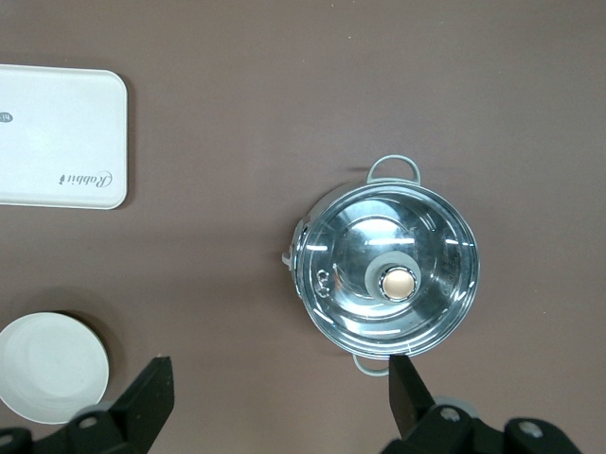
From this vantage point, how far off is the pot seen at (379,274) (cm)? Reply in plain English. The estimated depth of the pot seen at (379,274) from the camera is 44.6 cm.
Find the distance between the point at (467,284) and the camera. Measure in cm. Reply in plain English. The photo places the point at (467,284) at a depth of 50.6 cm.
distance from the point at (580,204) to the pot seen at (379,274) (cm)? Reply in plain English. The straight-line distance between the point at (580,204) and the pot seen at (379,274) is 42.0 cm.
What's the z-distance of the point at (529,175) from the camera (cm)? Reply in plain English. From where the picture was taken, the point at (529,175) is about 60.5 cm away.
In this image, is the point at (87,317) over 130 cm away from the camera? No
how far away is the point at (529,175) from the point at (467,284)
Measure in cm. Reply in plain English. Measured point to point, the point at (467,284) and the point at (529,175) are 24.4 cm apart.
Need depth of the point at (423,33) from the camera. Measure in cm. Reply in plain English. The estimated depth of the point at (423,33) from the camera is 58.0 cm.
